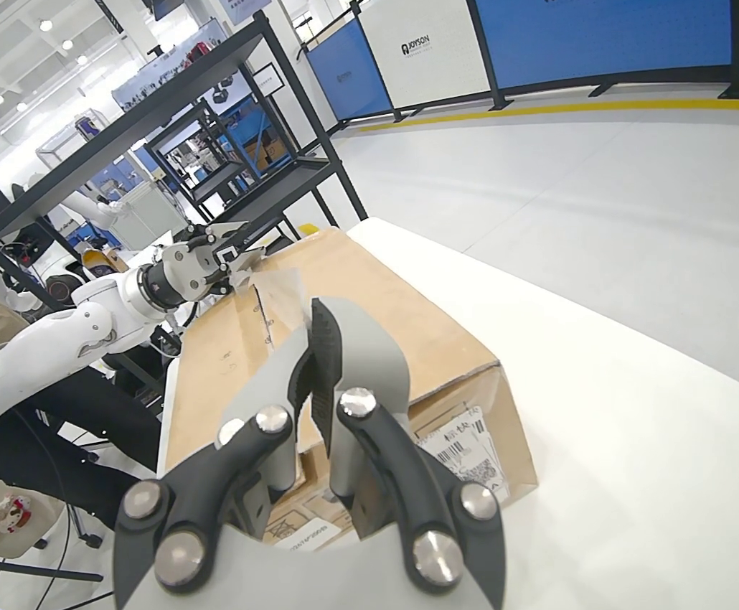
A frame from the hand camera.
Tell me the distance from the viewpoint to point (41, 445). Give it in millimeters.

714mm

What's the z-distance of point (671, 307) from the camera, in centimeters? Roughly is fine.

98cm

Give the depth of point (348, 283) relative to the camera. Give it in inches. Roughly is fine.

12in

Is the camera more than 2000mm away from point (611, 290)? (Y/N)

N

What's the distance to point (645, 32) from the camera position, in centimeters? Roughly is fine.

151cm

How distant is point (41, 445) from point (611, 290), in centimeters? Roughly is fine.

162cm

